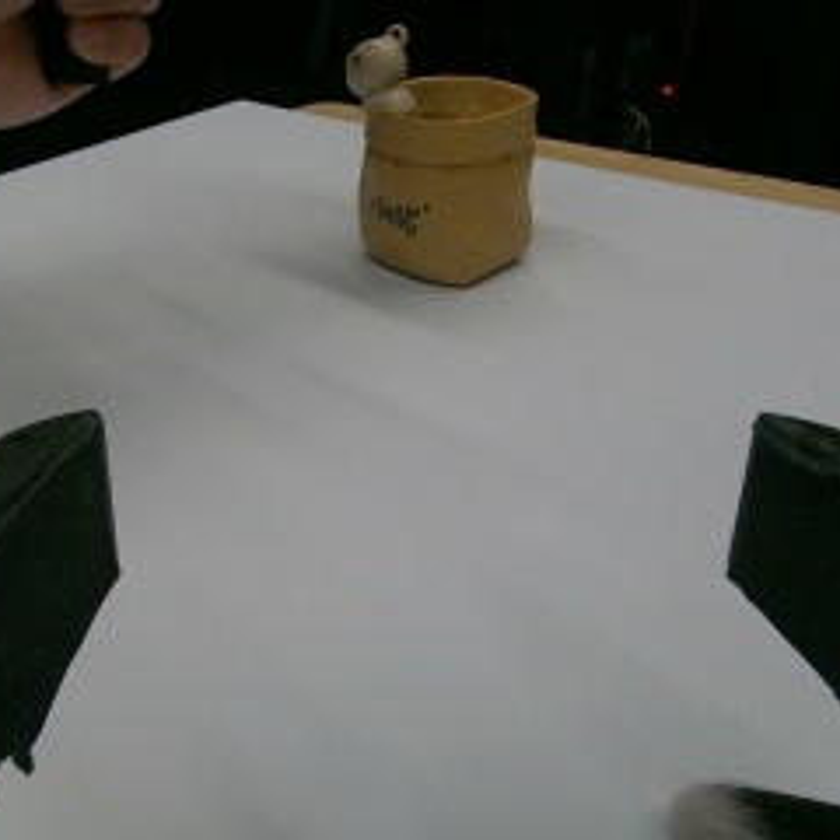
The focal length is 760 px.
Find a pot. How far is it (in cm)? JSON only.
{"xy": [449, 173], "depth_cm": 32.5}
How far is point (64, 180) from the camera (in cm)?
52.6
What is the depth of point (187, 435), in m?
0.277
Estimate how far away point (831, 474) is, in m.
0.082
